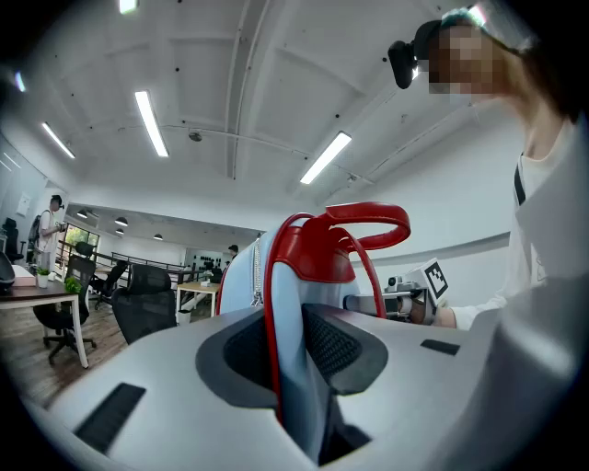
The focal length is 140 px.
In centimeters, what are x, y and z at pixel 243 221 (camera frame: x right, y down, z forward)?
(-117.0, -35.4, 314.7)

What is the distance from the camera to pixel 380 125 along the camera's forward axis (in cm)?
163.1

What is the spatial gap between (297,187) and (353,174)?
143.8cm

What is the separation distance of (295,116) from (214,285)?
147.67 inches

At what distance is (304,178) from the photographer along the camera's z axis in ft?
8.072

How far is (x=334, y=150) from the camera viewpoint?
5.712 ft

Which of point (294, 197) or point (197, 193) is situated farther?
point (294, 197)

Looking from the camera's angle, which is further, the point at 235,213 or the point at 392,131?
the point at 235,213

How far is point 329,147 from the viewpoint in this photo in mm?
1704

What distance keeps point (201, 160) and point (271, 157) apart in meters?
1.719

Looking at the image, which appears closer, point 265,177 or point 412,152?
point 412,152

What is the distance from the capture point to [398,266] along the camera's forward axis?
7.163ft

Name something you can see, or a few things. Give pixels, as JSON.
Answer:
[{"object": "red top handle", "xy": [368, 217]}]

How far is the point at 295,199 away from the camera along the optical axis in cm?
384.7

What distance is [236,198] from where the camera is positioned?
3190 mm

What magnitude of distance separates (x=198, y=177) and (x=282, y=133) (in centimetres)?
228.9

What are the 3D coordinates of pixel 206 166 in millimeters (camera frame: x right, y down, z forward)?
(-2148, -1726, 2912)

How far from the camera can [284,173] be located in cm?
315.5
